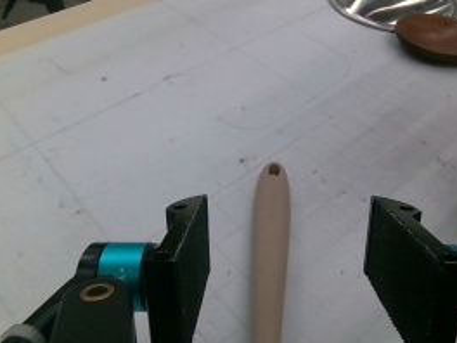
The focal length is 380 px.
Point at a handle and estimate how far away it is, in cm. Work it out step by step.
Location: (267, 260)
Edges: (252, 289), (285, 289)
Size in the image = 285 - 252 = 33 px
Physical size ≈ 1.7 cm
Depth = focal length * physical size / size in the image = 380 * 1.7 / 33 = 19.6 cm
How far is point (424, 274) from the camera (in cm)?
7.6
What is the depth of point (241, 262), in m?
0.22
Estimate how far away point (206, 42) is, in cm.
36.4
